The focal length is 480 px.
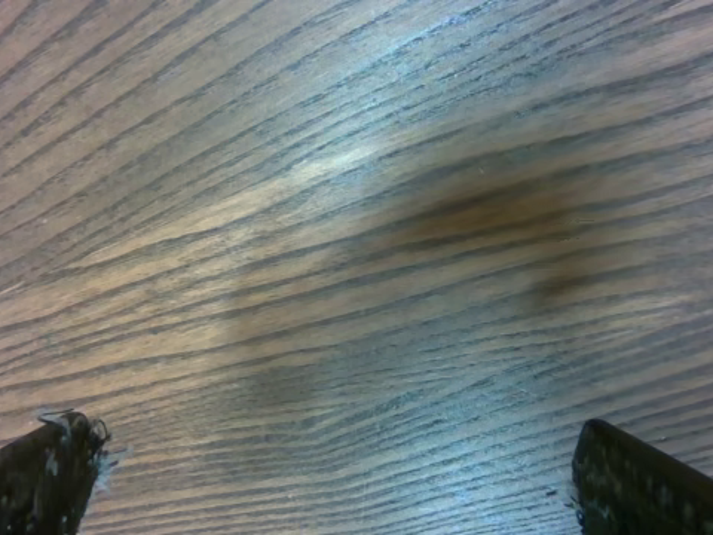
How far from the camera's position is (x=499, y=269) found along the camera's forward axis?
0.132 meters

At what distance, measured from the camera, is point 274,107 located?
0.437 feet

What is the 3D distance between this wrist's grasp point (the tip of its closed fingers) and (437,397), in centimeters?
5.6

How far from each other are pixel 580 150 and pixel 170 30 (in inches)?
4.56

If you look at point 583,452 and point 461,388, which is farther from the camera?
point 461,388

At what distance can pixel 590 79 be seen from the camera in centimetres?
11.8

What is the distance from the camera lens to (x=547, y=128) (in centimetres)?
12.2

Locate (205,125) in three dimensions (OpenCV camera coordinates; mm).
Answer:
(-44, -41, 138)

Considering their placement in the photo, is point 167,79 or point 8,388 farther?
point 8,388

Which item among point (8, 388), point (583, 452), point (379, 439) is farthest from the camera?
point (8, 388)

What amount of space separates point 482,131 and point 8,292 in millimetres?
166

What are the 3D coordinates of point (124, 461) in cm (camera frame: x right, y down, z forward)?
(-8.4, 7.0, 17.2)

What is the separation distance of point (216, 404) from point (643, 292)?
131 millimetres

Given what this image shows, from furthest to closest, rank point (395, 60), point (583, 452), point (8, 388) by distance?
point (8, 388)
point (395, 60)
point (583, 452)

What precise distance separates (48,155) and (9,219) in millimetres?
28

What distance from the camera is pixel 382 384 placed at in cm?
14.6

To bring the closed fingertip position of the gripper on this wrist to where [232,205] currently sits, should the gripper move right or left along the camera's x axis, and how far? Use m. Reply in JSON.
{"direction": "left", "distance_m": 0.034}

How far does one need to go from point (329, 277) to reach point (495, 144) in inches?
2.29

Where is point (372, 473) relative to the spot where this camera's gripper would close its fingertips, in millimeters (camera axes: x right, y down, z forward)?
(8, 31, 59)

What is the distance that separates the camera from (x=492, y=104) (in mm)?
123

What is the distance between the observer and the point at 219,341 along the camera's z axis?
0.502 ft

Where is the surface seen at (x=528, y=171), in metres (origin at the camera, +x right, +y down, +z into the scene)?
(0.044, -0.025, 0.125)

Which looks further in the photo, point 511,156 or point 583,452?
point 511,156

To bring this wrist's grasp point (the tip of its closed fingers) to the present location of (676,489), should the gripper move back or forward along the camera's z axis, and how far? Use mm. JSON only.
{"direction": "back", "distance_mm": 26}

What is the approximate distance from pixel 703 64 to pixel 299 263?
112mm

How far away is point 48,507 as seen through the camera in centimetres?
7.5

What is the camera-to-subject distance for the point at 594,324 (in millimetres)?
130
